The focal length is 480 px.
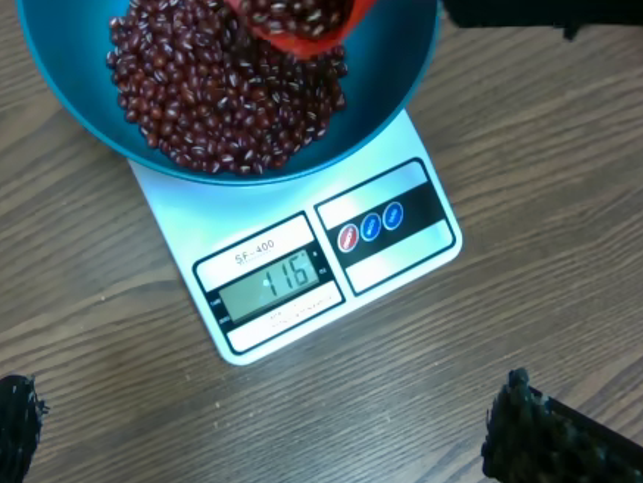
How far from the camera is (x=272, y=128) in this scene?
22.8cm

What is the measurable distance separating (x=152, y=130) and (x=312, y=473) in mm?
204

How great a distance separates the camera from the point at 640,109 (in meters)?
0.331

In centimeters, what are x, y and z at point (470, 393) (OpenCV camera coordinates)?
(8.7, 9.0, 29.2)

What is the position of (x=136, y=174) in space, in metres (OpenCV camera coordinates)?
(-0.099, -0.036, 0.247)

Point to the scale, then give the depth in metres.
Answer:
(390,270), 0.274 metres

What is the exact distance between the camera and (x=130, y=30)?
226mm

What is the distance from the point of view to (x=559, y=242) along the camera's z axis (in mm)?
312

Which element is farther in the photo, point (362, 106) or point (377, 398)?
point (377, 398)

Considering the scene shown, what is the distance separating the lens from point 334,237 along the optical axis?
266 mm

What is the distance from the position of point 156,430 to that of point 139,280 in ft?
0.274

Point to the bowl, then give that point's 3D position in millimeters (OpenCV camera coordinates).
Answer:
[65, 58], at (-107, -77, 188)

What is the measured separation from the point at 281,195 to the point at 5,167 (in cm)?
15.9

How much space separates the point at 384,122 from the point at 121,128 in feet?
0.389

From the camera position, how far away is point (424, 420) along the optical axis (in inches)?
11.24

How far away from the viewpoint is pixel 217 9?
9.28 inches

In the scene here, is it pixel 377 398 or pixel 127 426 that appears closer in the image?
pixel 127 426

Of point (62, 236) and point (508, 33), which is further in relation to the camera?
point (508, 33)

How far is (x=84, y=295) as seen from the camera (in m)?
0.256
